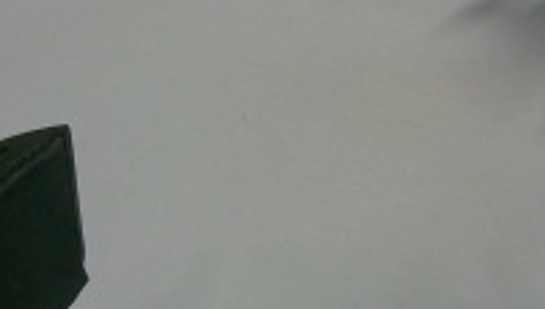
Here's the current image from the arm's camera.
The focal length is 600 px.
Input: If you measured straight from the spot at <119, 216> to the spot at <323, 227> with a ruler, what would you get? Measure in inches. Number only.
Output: 3.0
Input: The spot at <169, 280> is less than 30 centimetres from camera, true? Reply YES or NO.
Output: YES.
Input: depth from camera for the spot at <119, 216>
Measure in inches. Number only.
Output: 9.1
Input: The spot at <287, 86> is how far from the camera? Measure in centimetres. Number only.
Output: 29.9
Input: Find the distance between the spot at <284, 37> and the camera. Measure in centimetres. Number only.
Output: 33.9
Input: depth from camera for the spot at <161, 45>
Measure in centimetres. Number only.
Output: 33.2
